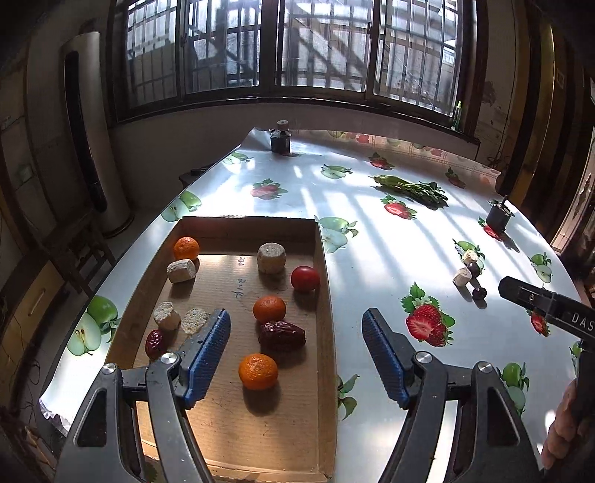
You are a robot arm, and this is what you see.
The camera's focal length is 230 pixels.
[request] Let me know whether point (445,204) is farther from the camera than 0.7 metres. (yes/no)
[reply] no
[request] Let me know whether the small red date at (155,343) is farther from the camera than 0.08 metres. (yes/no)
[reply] yes
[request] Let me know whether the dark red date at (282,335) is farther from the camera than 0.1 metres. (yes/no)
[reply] yes
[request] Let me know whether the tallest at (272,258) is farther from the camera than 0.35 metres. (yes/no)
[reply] no
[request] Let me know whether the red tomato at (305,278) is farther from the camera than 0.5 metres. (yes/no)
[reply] no
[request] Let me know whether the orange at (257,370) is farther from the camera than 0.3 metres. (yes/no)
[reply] no
